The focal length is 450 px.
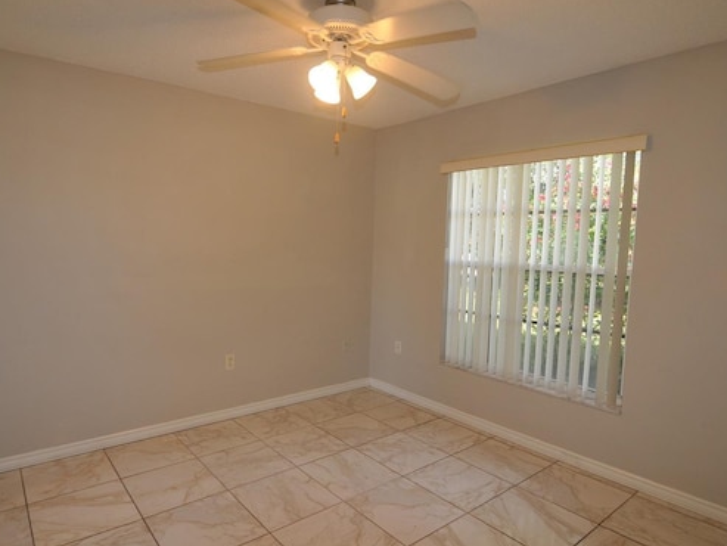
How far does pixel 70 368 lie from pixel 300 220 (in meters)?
1.90

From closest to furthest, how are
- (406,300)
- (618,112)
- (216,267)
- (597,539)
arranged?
(597,539) → (618,112) → (216,267) → (406,300)

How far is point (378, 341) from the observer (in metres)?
4.15

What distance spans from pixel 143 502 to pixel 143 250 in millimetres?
1485

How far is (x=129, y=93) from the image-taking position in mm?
2690

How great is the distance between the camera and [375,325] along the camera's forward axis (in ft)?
13.7

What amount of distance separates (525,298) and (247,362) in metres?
2.07

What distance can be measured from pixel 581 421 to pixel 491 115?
2091 millimetres

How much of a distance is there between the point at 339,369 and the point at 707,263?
268cm

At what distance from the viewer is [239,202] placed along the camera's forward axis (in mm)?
3237

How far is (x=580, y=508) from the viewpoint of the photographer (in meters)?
2.42

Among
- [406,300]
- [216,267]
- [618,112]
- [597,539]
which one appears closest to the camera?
[597,539]

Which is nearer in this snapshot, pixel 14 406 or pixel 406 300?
pixel 14 406

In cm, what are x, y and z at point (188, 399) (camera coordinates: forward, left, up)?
(310, 126, -90)

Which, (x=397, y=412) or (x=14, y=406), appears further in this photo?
(x=397, y=412)

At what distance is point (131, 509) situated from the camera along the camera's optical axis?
216 centimetres

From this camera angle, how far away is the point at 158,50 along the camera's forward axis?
234 centimetres

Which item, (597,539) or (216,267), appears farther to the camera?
(216,267)

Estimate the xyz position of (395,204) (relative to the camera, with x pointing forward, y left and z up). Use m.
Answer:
(3.93, -0.27, 0.60)

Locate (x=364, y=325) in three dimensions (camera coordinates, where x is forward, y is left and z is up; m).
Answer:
(4.16, 0.00, -0.48)

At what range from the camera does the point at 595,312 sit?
9.11 ft

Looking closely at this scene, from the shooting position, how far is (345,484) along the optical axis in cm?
252

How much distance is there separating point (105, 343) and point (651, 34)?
3.40 meters
